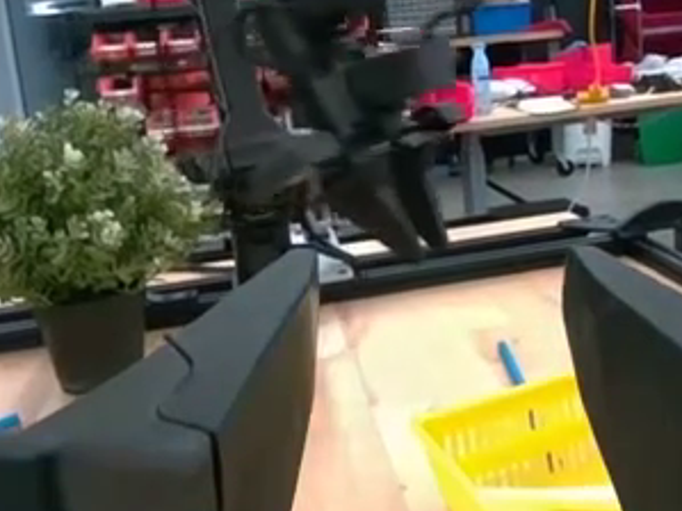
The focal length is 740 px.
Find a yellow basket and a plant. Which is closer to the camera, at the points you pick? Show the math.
Yellow basket: pixel (509, 443), depth: about 38.3 cm
Plant: pixel (78, 213), depth: about 50.9 cm
Compare the depths: 38.3 < 50.9
Closer to the camera: yellow basket
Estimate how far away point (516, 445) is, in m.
0.384
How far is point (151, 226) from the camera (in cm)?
52.8
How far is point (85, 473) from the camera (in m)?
0.039
